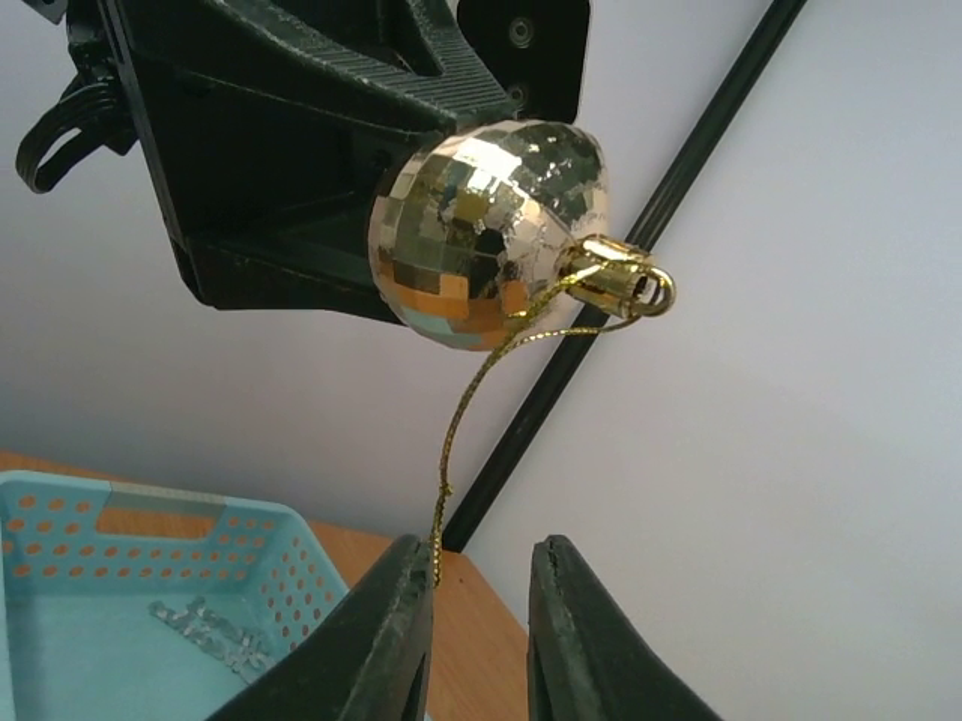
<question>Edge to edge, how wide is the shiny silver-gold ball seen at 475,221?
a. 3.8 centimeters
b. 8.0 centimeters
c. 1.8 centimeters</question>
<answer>a</answer>
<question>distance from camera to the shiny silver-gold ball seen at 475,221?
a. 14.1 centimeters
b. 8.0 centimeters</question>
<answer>b</answer>
